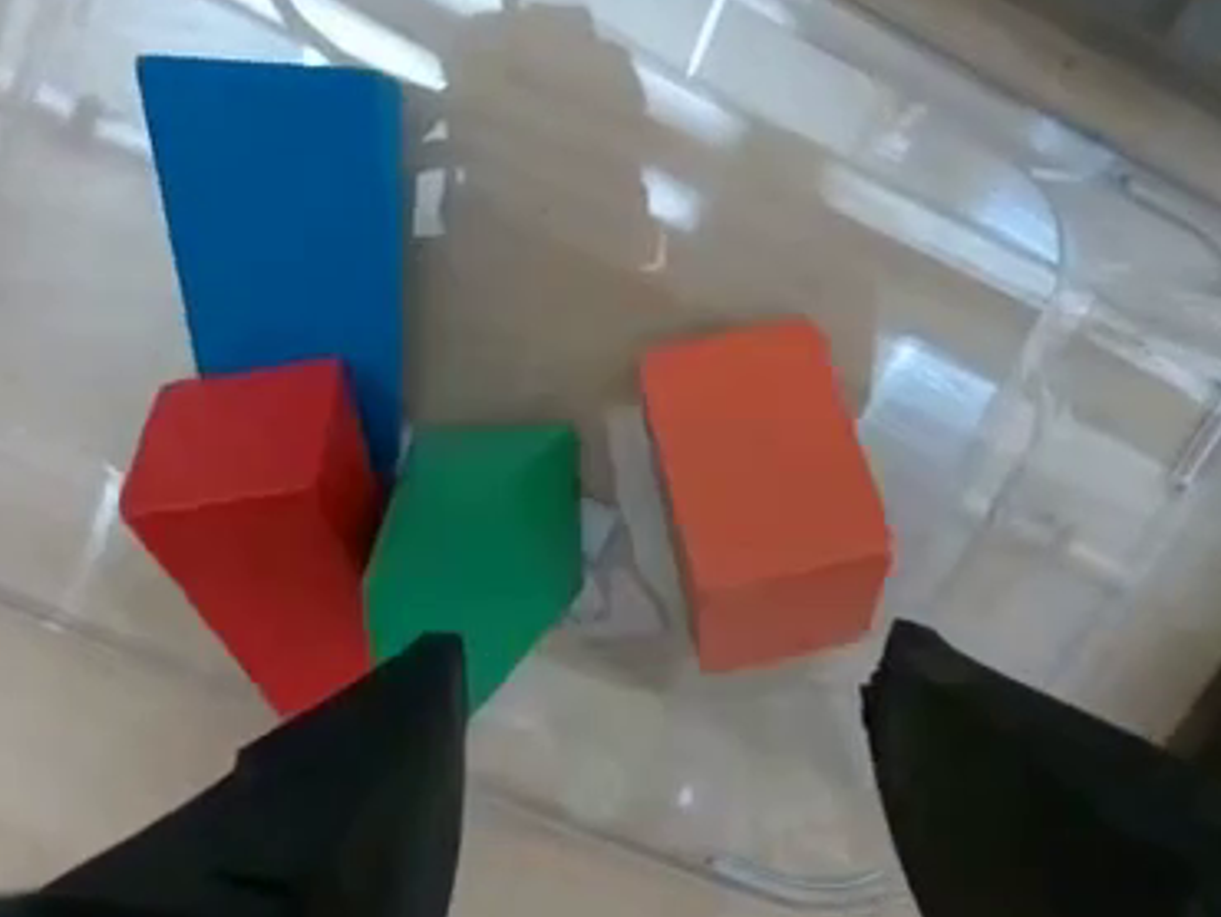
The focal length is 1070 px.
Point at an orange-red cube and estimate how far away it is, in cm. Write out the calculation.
Position in the image: (770, 483)
Edges: (737, 332), (806, 651)
Size in pixels = √((806 - 737)² + (651 - 332)²) = 326 px
Actual size ≈ 5.1 cm
Distance from the camera = focal length · actual size / size in pixels = 1070 · 5.1 / 326 = 16.7 cm
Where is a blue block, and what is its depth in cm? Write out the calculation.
Position in the image: (272, 133)
Edges: (176, 267), (400, 267)
Size in pixels = 400 - 176 = 224 px
Actual size ≈ 3.2 cm
Distance from the camera = focal length · actual size / size in pixels = 1070 · 3.2 / 224 = 15.3 cm
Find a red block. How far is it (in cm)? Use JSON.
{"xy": [249, 496], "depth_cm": 13.8}
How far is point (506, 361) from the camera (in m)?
0.178
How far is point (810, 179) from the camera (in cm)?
17.1
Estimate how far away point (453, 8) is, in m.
0.161
